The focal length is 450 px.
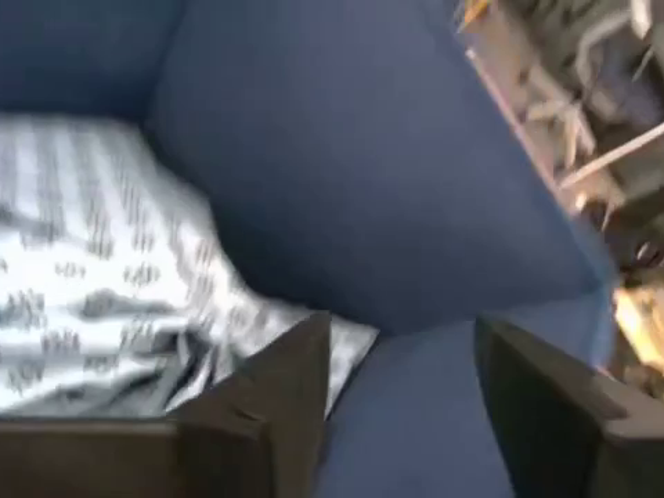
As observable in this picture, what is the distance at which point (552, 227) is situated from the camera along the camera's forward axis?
0.18 m

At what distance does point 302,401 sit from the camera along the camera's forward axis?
0.07m

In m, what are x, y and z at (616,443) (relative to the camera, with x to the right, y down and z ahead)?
(0.036, 0.024, 0.054)

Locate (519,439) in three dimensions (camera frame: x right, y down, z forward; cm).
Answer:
(3.4, 3.5, 8.0)

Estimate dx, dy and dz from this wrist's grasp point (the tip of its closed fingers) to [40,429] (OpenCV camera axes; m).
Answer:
(-0.040, -0.006, -0.071)

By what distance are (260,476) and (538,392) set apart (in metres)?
0.05

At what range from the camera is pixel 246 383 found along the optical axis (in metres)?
0.07

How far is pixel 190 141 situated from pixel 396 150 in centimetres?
13.9

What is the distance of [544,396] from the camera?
7.1 cm

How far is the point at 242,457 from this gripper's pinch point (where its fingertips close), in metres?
0.07

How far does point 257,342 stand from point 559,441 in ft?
0.68

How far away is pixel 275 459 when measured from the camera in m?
0.06

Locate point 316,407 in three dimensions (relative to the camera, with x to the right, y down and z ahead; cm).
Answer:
(-0.3, 3.0, 8.5)

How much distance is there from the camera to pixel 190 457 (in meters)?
0.04

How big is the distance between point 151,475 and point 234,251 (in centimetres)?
26.7

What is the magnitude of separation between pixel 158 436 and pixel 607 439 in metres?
0.05

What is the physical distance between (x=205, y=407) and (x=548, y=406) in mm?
53

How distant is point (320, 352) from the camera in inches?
3.41

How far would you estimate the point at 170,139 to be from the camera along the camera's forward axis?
0.29 metres

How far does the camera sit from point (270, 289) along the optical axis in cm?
30.0
